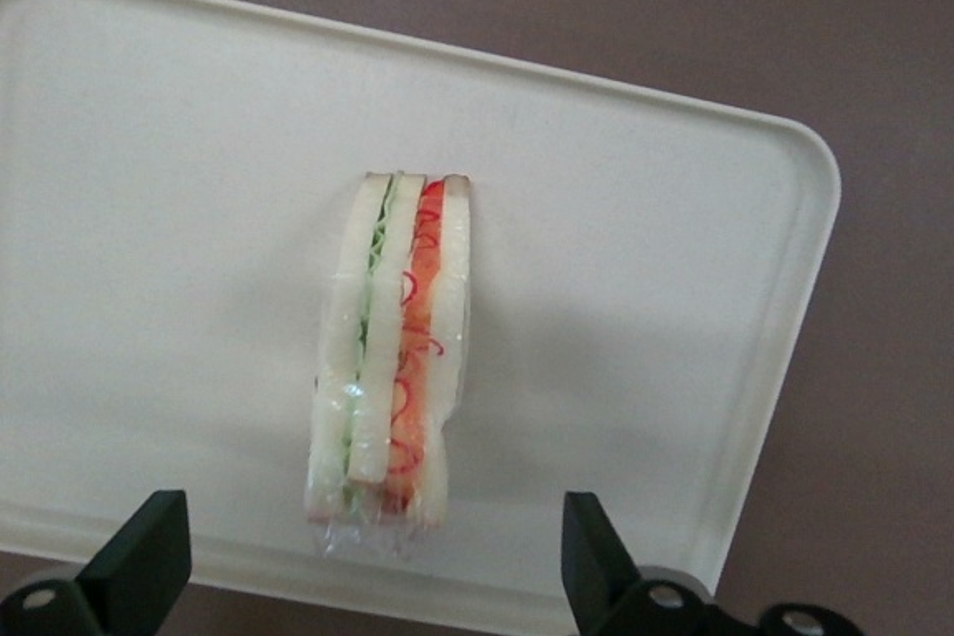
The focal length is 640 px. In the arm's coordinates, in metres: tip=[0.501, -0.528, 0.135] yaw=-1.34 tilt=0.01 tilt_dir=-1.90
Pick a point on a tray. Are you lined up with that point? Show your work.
Tray: pixel (111, 219)
Where the gripper would land: (388, 435)
Gap right in the image ≈ -0.125 m
Gap up in the image ≈ 0.065 m
Image right, in the arm's axes = (cos(yaw), sin(yaw)) = (cos(-1.34), sin(-1.34)) = (0.229, -0.973)
Image up, in the arm's axes = (-sin(yaw), cos(yaw)) = (0.973, 0.229)
Move = gap right * image right + gap up * image up = -0.125 * (0.229, -0.973) + 0.065 * (0.973, 0.229) = (0.035, 0.137) m
Target = tip + move = (0.501, -0.528) + (0.035, 0.137) = (0.536, -0.391) m
Length of the move = sqrt(0.035^2 + 0.137^2) = 0.141 m
Lined up (within 0.02 m)? 0.141 >= 0.02, so no
